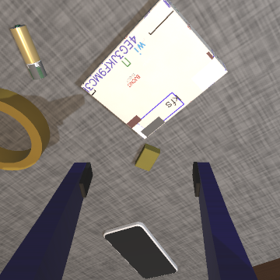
Operator: In this wrist-cam shot, is the phone at (141,249) on the left or the right side of the fingers? Return JSON.
Robot: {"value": "left"}
Operator: How far forward of the tool tip is the box at (155,70), along the tool axis? Answer in m. Return JSON.
Robot: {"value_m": 0.153}
Operator: How far does the hand need to go straight ahead to be even with the block at (147,157)? Answer in m. Return JSON.
Robot: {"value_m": 0.164}
Operator: Find the depth of the phone at (141,249). Answer in m. Return JSON.
Robot: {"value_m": 0.451}
Operator: Is the box at (155,70) left or right of the gripper, and by how much? Answer in m. Return JSON. Use signs: + is right.
Robot: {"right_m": 0.002}
